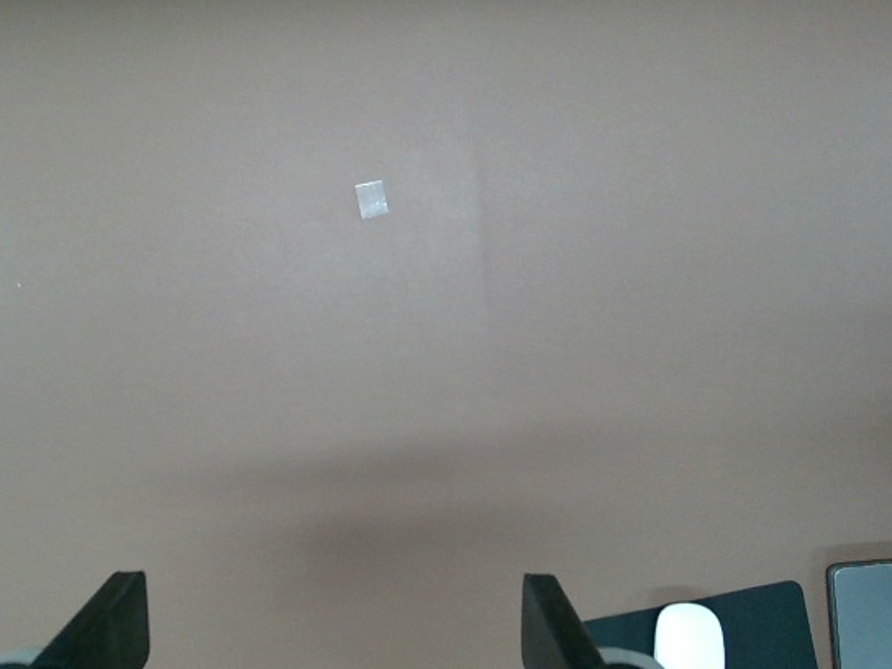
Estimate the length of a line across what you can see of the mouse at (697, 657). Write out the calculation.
Actual size ≈ 5.8 cm
Edges: (655, 657), (723, 657)
Size in the image = 723 - 655 = 68 px
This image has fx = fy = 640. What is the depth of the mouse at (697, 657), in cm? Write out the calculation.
Depth = focal length · actual size / size in the image = 640 · 5.8 / 68 = 54.6 cm
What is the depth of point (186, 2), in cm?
54.8
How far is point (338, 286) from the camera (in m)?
0.557
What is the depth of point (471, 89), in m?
0.542
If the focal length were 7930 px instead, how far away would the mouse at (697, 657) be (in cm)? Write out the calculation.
Depth = focal length · actual size / size in the image = 7930 · 5.8 / 68 = 676.4 cm
